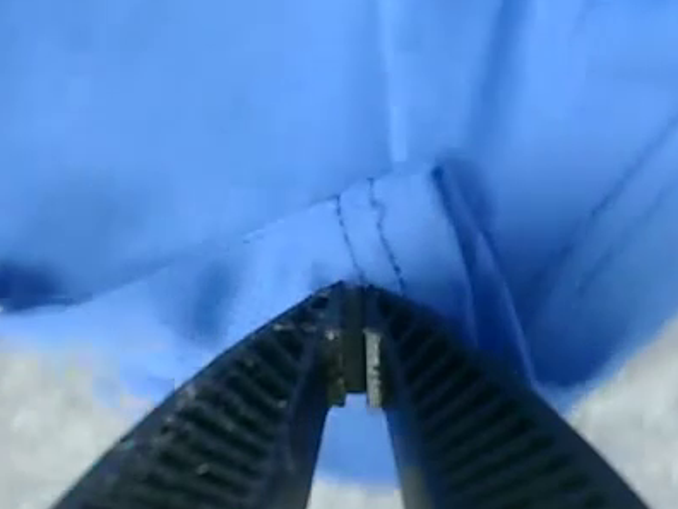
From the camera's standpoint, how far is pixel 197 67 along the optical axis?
13.3cm

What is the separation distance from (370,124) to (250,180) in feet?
0.08

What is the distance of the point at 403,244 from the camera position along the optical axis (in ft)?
0.45

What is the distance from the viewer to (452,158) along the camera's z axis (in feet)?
0.43

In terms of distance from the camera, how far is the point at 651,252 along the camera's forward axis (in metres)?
0.13

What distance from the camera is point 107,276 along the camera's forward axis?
156 millimetres

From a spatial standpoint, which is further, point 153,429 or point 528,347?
point 528,347

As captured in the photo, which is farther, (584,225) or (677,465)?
(677,465)

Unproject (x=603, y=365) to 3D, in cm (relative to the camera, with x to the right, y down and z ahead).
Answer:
(5.1, 2.1, 14.7)

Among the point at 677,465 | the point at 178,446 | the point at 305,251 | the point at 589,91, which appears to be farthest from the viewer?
the point at 677,465

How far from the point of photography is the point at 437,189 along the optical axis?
131 millimetres

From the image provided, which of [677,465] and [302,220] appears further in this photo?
[677,465]

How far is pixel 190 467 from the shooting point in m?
0.10

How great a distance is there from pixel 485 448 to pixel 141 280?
8.2 cm

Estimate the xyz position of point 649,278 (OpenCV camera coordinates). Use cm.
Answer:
(5.5, 0.4, 13.5)

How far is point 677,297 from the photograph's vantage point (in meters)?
0.14

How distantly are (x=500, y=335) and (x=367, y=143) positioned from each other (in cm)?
4.3

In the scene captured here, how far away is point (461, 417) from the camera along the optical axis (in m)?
0.10

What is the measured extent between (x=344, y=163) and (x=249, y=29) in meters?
0.03

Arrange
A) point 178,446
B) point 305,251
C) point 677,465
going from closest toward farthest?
point 178,446 < point 305,251 < point 677,465

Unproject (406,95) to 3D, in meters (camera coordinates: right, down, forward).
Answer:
(0.011, -0.026, 0.127)

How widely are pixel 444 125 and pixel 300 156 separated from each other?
26mm
